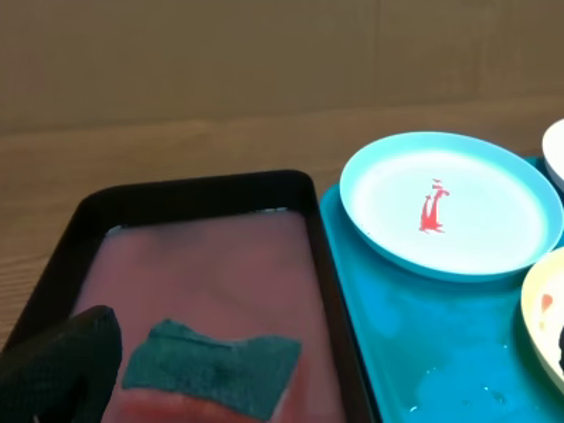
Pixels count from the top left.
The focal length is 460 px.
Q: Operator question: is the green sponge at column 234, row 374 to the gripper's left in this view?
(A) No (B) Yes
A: B
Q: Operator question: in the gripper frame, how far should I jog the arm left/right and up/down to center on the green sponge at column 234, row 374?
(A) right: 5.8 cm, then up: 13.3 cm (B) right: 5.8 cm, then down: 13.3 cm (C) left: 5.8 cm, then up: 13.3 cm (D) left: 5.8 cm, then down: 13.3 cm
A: D
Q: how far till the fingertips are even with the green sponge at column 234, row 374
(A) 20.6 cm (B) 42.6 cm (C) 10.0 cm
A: C
